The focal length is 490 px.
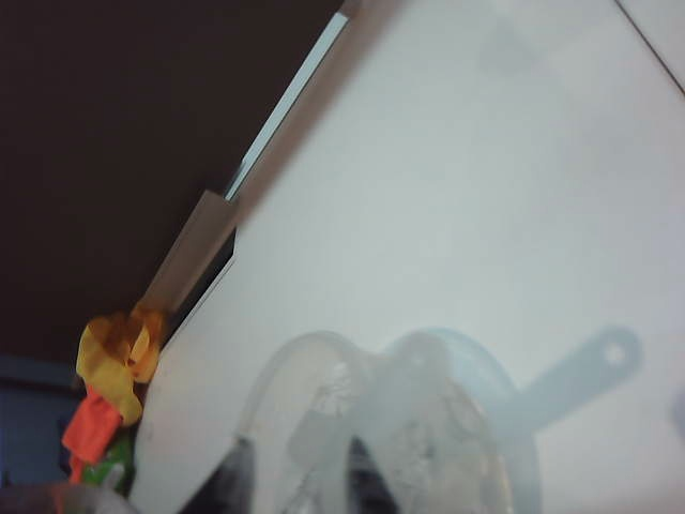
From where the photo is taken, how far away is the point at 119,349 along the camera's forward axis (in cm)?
93.8

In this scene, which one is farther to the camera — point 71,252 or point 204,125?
point 71,252

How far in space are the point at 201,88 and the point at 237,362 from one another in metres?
0.34

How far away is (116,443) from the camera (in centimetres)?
86.2

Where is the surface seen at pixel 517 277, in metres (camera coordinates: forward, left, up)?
(0.243, -0.084, -0.011)

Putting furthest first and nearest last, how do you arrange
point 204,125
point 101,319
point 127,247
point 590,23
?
1. point 101,319
2. point 127,247
3. point 204,125
4. point 590,23

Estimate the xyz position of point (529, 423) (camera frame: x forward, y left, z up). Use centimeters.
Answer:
(21.3, -7.9, -7.3)

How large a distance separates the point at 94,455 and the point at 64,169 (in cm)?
48.4

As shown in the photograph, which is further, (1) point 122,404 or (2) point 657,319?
(1) point 122,404

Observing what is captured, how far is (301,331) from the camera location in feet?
1.42

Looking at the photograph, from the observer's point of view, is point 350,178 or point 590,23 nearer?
point 590,23

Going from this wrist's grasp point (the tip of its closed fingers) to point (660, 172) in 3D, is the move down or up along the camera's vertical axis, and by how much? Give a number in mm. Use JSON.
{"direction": "up", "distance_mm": 71}

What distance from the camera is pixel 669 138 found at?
7.83 inches

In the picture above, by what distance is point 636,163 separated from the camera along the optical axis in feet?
0.68

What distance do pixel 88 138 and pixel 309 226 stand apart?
0.38 m

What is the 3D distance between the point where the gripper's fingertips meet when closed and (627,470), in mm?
138

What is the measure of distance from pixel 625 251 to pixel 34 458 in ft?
11.13

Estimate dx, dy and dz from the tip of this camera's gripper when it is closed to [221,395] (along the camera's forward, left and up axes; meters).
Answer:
(0.466, 0.138, -0.124)

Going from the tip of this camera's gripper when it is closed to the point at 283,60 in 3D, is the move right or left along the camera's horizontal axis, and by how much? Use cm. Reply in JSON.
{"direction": "left", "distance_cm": 7.0}

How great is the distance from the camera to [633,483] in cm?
17.0

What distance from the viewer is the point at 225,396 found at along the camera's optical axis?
55.0 cm

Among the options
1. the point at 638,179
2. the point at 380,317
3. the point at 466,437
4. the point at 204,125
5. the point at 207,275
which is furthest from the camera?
the point at 207,275

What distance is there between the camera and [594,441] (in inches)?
7.34

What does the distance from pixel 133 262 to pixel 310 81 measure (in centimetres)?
48.8

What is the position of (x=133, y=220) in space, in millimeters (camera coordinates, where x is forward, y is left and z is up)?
(791, 349, 57)

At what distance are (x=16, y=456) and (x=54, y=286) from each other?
250.1 centimetres

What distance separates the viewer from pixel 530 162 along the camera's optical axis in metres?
0.26
